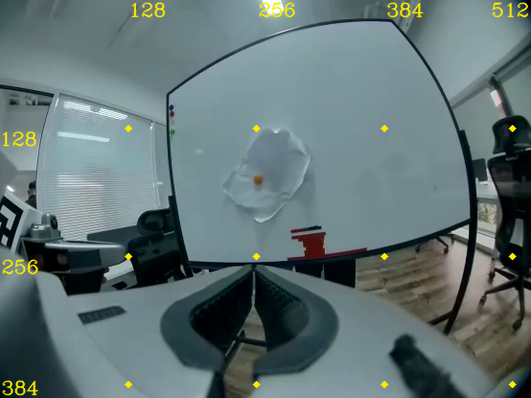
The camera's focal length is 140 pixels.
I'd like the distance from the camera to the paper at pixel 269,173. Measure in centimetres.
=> 46.0 centimeters
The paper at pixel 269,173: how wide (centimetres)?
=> 29.3 centimeters
